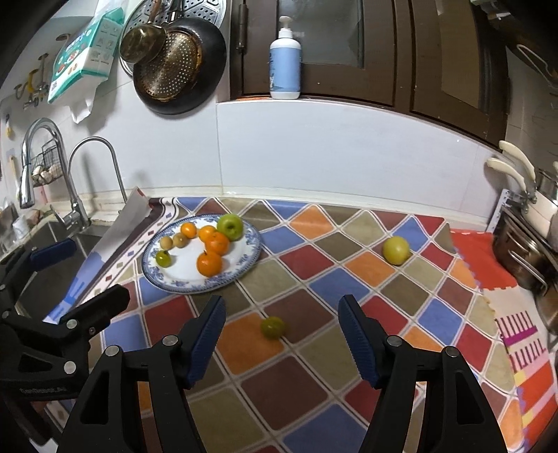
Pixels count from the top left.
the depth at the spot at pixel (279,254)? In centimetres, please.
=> About 36.4 centimetres.
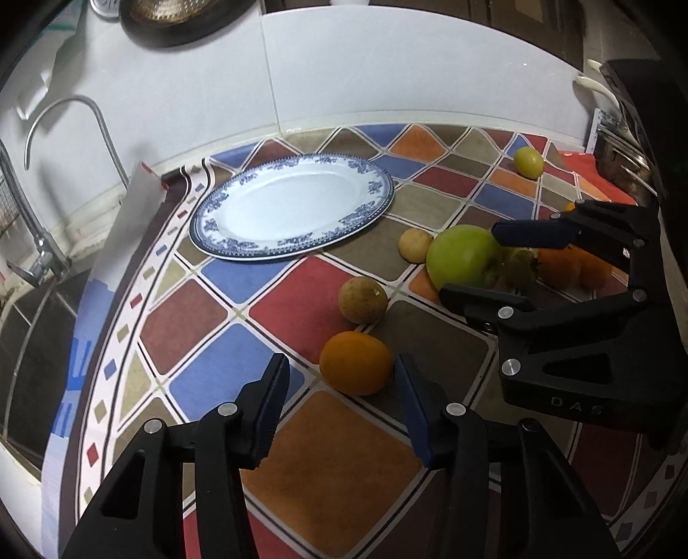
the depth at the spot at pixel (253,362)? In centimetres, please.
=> About 14.8 centimetres.
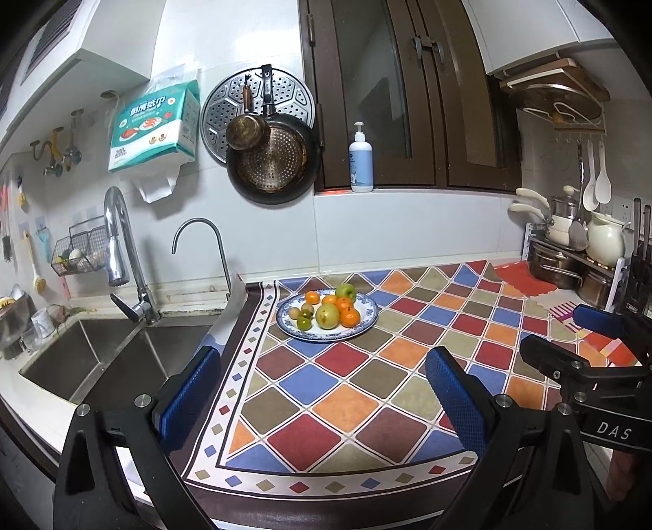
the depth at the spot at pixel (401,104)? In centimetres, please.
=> About 58.6 centimetres.
